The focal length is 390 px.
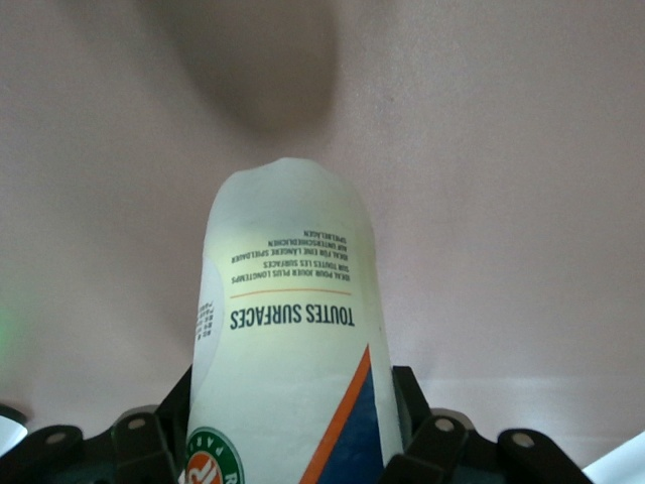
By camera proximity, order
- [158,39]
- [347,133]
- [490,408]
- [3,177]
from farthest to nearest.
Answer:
[490,408]
[3,177]
[347,133]
[158,39]

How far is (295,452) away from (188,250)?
8.85 inches

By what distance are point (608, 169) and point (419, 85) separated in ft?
0.448

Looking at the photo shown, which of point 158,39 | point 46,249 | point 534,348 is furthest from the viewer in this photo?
point 534,348

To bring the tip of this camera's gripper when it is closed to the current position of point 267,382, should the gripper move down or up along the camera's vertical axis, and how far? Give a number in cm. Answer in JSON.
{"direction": "up", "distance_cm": 2.3}

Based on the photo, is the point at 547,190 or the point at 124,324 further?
the point at 124,324

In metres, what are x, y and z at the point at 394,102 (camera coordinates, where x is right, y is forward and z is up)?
(0.037, 0.210, 0.078)

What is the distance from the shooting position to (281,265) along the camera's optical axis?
12.9cm

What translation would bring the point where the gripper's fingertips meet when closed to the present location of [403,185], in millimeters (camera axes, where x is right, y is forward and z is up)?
(60, 87, 102)

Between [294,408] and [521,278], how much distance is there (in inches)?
10.67

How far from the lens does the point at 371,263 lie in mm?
152

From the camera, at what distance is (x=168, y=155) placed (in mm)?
237

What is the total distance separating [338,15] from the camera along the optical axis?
17.9 centimetres

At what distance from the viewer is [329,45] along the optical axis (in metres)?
0.189

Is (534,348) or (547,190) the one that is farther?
(534,348)

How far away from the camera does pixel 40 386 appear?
500 millimetres

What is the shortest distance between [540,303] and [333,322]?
0.960ft

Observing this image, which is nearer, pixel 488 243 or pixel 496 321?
pixel 488 243

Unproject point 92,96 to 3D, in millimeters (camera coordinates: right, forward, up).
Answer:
(-126, 209, 81)

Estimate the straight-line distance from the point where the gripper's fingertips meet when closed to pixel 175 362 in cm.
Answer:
32.9

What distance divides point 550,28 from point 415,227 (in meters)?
0.138

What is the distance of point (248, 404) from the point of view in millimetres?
111

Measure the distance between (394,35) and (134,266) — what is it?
0.845ft

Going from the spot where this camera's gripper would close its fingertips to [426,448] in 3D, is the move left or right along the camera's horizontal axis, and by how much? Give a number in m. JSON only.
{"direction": "right", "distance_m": 0.036}

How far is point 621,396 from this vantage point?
1.633ft

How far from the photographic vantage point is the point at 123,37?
0.188 metres

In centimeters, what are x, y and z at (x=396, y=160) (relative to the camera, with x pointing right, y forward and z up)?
(4.3, 23.8, 5.2)
